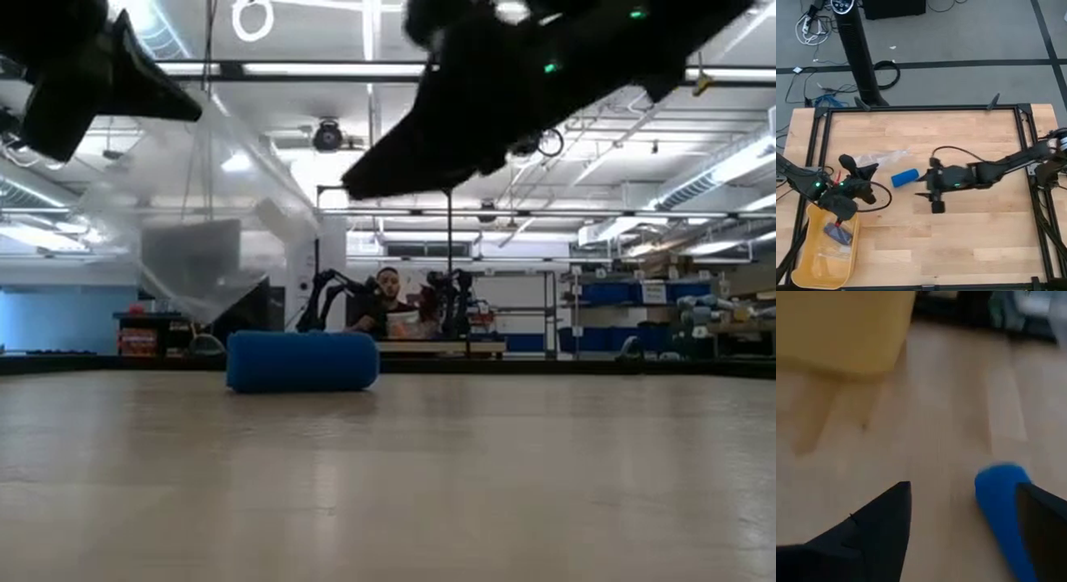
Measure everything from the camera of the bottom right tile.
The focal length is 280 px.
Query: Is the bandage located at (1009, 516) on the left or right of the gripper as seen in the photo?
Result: Should be right.
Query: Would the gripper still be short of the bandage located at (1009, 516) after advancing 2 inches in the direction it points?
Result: yes
